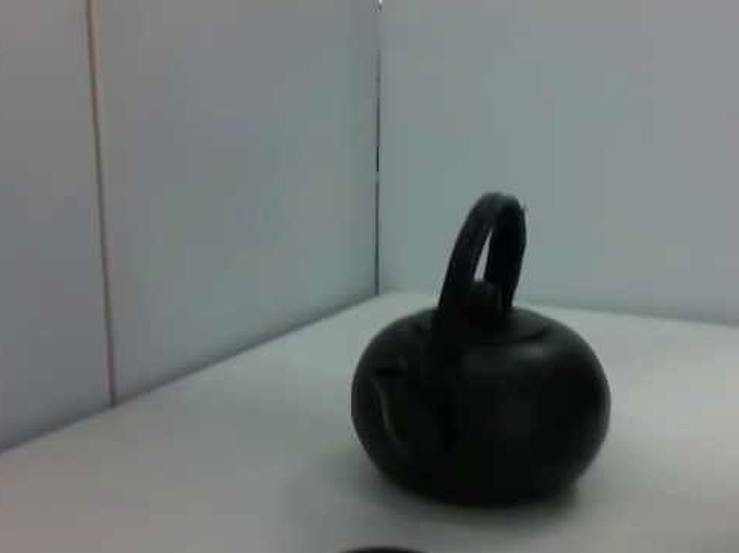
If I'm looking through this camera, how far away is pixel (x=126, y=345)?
That's 633 millimetres.
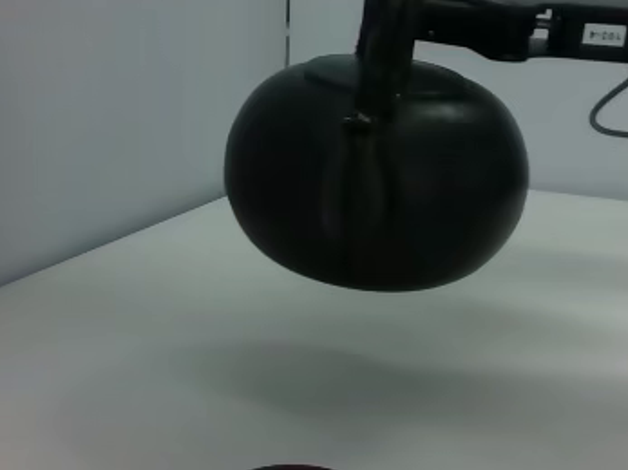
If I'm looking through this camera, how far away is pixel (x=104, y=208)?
That's 726 millimetres.
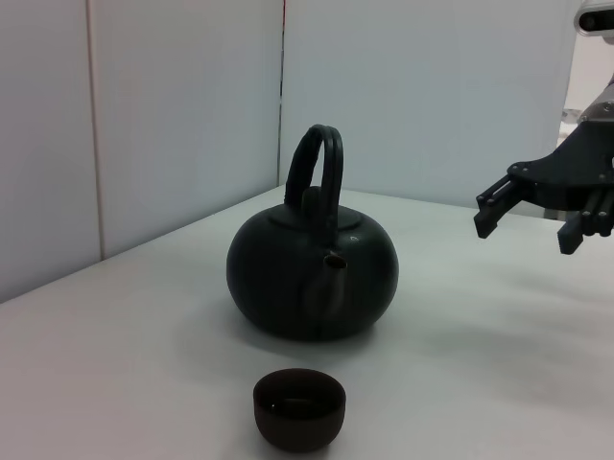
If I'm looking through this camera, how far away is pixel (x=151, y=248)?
That's 626 millimetres.
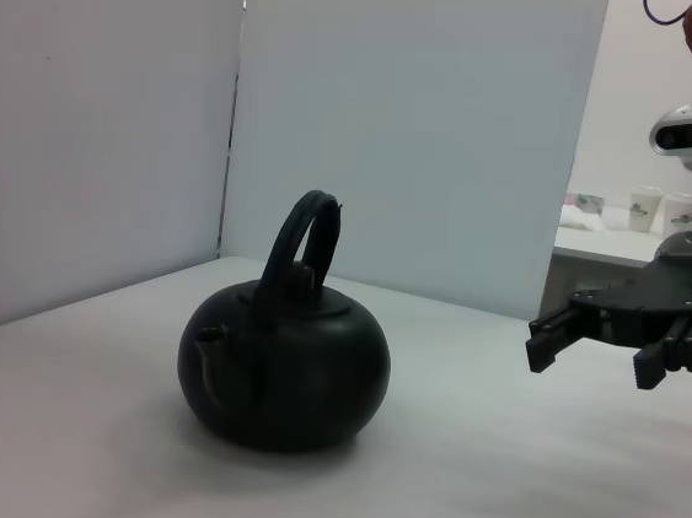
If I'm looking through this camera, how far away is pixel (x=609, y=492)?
That's 457 millimetres.
